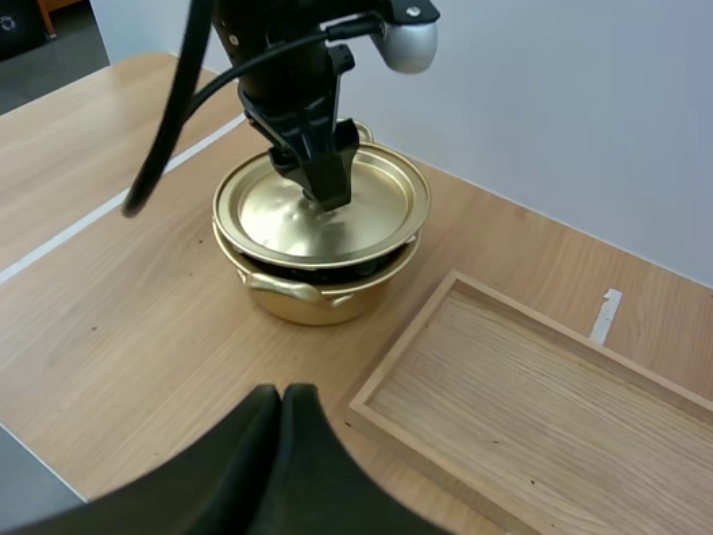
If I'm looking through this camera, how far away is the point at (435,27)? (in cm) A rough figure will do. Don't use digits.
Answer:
twenty-six centimetres
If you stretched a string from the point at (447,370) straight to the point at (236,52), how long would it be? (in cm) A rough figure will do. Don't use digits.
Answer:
twenty-seven centimetres
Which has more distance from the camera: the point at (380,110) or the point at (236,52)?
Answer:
the point at (380,110)
